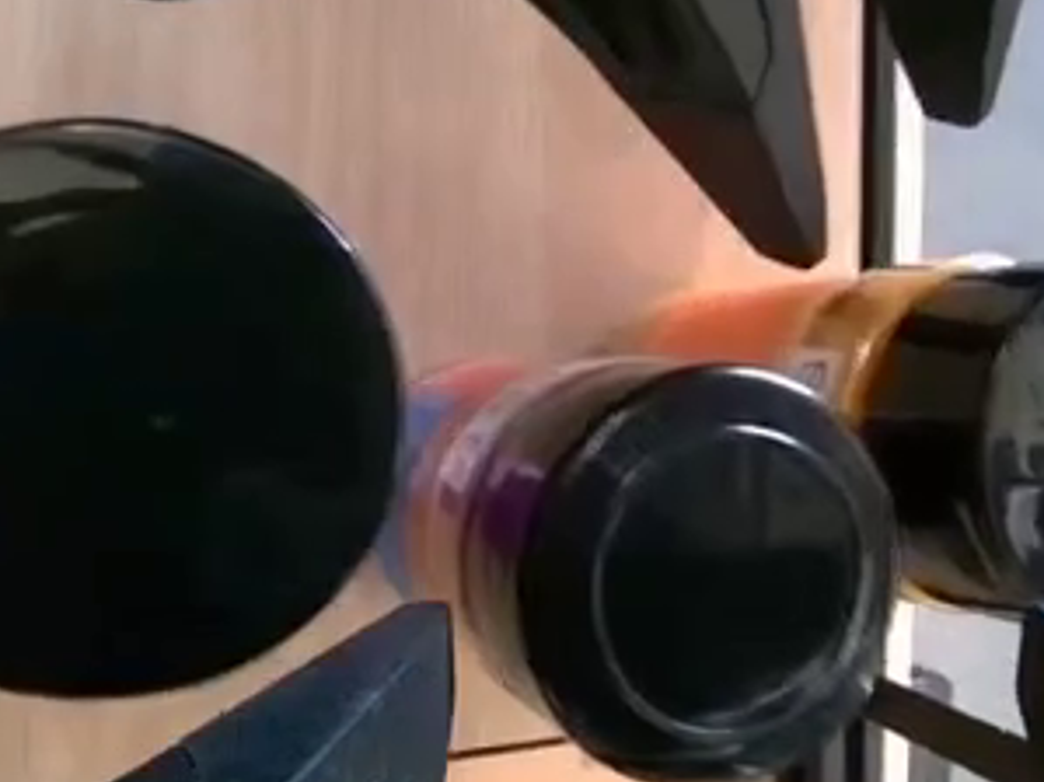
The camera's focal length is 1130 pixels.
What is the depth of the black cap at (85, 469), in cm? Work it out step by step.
Real span ≈ 4.3 cm
Edge pixels: (85, 123), (85, 692)
Span in the image = 692 - 123 = 569 px
Depth = focal length · real span / span in the image = 1130 · 4.3 / 569 = 8.5 cm
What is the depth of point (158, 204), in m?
0.086
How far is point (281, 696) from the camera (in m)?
0.083
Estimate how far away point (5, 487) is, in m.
0.083
